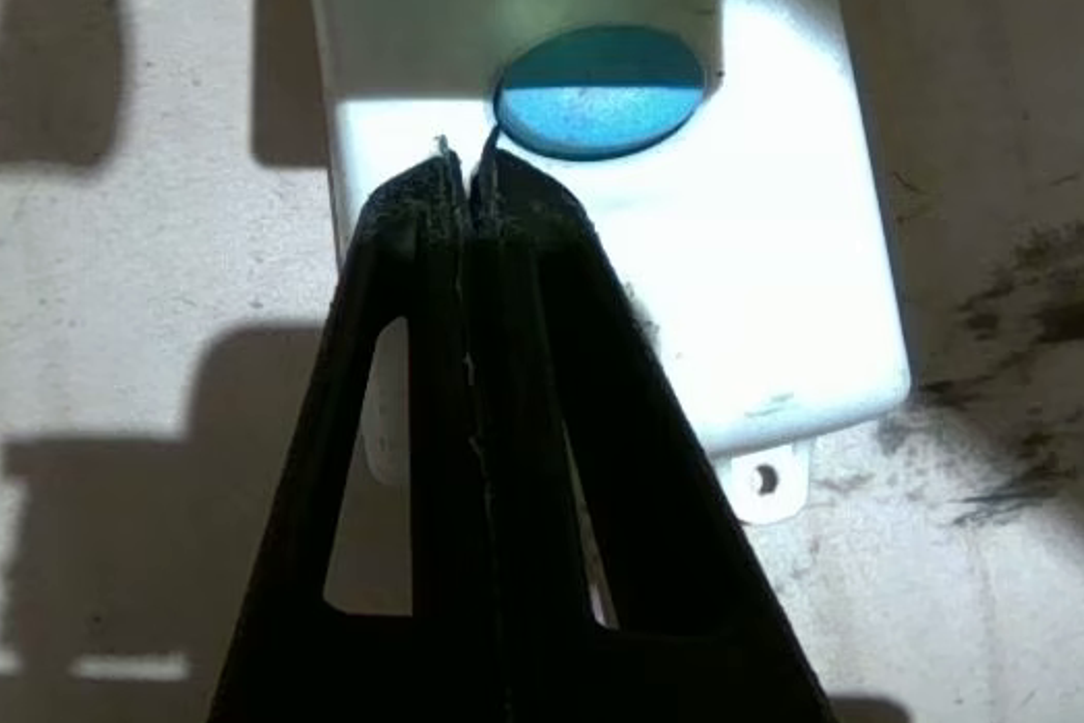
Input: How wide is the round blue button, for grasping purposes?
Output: About 1.3cm.
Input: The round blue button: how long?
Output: Approximately 2.1cm.
